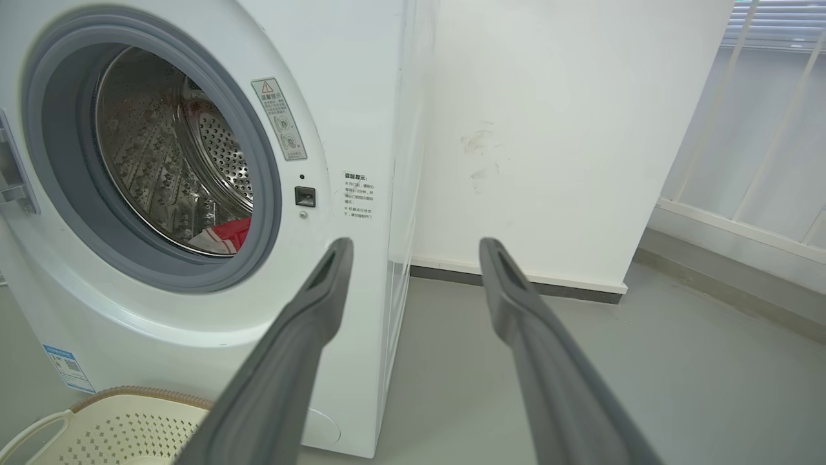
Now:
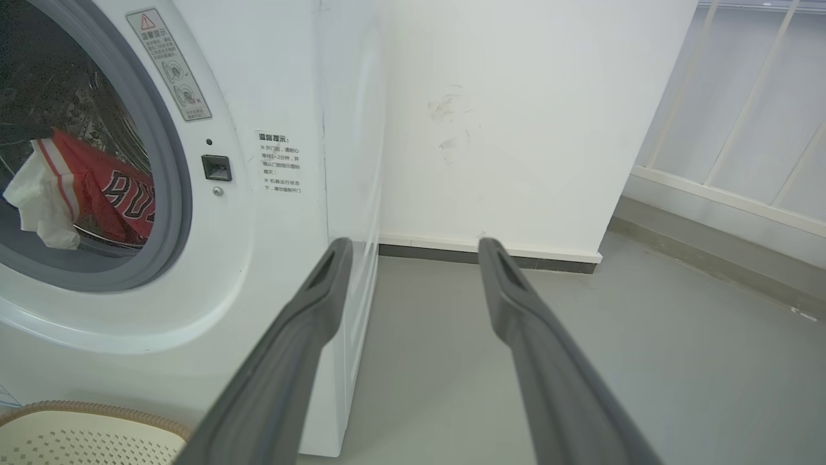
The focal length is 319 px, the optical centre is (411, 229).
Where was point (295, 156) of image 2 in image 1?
[371, 191]
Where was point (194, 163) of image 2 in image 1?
[287, 192]
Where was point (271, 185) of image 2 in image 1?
[349, 211]
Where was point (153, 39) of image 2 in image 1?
[270, 99]
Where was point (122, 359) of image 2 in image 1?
[198, 352]
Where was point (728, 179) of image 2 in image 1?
[757, 215]
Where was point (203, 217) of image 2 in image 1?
[287, 235]
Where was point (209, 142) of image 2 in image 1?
[302, 177]
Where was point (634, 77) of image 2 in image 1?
[657, 118]
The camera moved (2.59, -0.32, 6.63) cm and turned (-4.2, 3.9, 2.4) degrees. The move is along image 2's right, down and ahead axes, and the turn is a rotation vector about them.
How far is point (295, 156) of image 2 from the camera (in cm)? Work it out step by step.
Match in image 1: (371, 191)
Lens distortion: small
Corrected for the turn = (371, 191) rotated by (4.2, -3.9, -2.4) degrees = (346, 169)
Disparity in x = 346 − 295 = 51 px
Pixels from centre = 346 − 411 = -65 px
Depth = (focal length × move right − pixels from centre × move ahead) / disparity = (319 × 2.59 − (-65) × 6.63) / 51 = (826.21 − (-430.95)) / 51 = 1257.16 / 51 = 24.7 cm
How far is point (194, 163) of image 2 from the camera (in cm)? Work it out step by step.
Match in image 1: (287, 192)
Lens distortion: small
Corrected for the turn = (287, 192) rotated by (4.2, -3.9, -2.4) degrees = (258, 173)
Disparity in x = 258 − 194 = 64 px
Pixels from centre = 258 − 411 = -153 px
Depth = (focal length × move right − pixels from centre × move ahead) / disparity = (319 × 2.59 − (-153) × 6.63) / 64 = (826.21 − (-1014.39)) / 64 = 1840.6 / 64 = 28.8 cm
